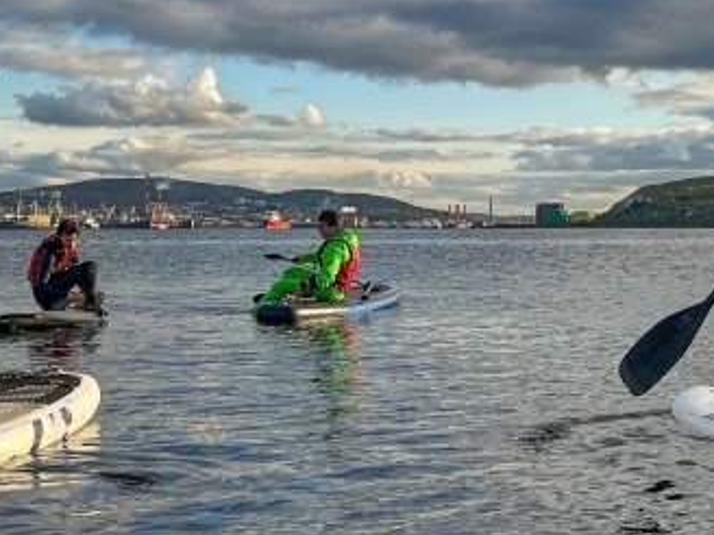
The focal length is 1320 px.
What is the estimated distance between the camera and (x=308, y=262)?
2904cm

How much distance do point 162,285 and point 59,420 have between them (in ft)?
119

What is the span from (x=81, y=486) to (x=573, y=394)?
7998mm

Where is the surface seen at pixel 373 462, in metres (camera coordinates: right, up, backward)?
(0.14, -1.71, -11.67)

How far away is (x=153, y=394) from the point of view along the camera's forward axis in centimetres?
1636

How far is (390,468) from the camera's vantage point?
11.4m

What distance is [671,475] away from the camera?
11.0m

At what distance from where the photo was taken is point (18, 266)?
75133 millimetres

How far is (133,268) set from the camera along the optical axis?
2747 inches

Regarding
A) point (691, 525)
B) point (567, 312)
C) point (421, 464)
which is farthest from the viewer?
point (567, 312)

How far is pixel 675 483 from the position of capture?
1064 centimetres

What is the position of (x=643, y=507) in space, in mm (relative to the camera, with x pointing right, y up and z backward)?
(2075, -1748, -9785)

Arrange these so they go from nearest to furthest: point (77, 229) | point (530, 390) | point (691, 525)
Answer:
point (691, 525) → point (530, 390) → point (77, 229)

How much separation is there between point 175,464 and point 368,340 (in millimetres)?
12742

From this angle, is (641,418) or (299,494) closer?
(299,494)

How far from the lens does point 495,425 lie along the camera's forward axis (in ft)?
45.7

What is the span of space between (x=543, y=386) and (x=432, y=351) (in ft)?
16.0

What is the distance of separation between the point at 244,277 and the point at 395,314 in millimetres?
28107

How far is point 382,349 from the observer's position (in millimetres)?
22453

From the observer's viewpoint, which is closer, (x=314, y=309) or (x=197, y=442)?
(x=197, y=442)

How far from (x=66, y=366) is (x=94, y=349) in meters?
2.61

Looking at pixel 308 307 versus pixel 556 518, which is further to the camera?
pixel 308 307

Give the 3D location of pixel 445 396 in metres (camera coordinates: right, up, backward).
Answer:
(1.07, -1.59, -16.31)
